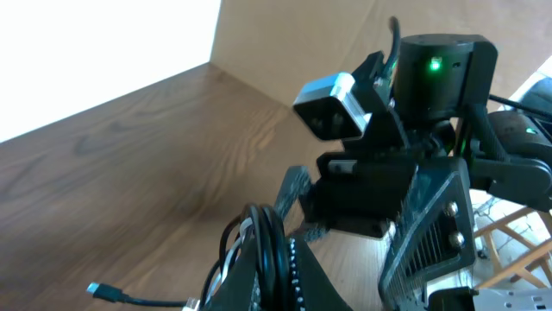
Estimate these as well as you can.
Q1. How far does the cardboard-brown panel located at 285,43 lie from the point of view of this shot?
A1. Approximately 83.1 cm.

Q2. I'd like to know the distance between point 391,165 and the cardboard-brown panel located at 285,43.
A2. Approximately 73.1 cm.

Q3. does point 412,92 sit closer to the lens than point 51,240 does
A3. Yes.

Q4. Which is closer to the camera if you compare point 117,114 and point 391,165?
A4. Point 391,165.

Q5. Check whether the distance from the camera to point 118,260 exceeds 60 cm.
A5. No.

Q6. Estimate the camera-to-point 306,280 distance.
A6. Approximately 6.7 cm.

